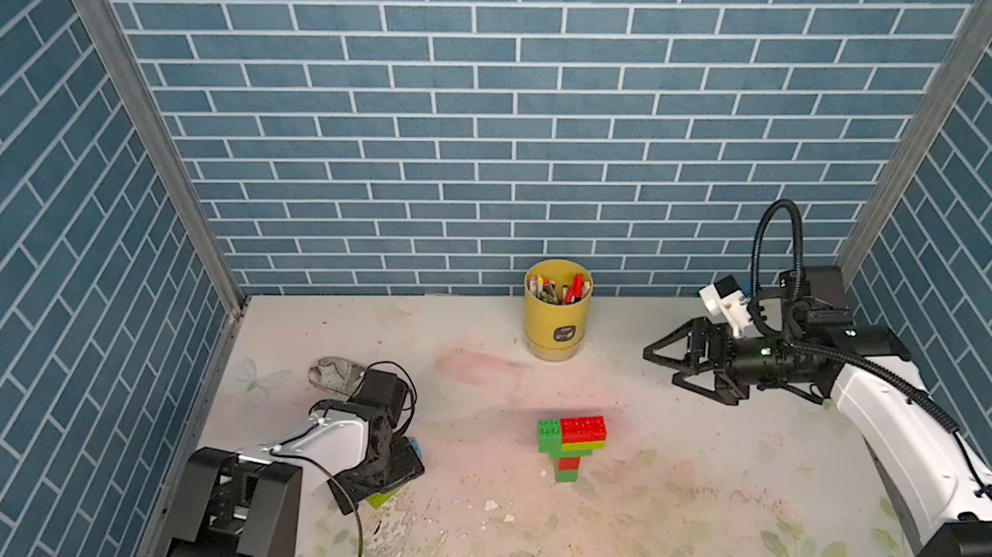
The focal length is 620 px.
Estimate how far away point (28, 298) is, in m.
0.730
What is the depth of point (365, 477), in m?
0.830
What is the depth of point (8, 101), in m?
0.703
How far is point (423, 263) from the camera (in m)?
1.208
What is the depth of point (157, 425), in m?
1.007
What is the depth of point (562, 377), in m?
1.121
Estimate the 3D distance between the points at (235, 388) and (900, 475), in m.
0.999
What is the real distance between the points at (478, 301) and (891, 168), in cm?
75.7
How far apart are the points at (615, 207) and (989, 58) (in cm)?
55.6
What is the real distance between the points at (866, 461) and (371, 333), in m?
0.888
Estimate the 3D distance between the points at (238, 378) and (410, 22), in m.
0.663
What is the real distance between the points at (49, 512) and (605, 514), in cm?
73.6
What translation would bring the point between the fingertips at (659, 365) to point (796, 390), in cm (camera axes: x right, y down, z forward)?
12.0, 2.6, -12.5
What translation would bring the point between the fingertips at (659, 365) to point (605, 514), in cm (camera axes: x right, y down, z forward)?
-4.9, 23.0, 14.1
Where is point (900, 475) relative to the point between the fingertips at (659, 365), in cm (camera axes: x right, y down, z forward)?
13.5, 8.8, -28.3
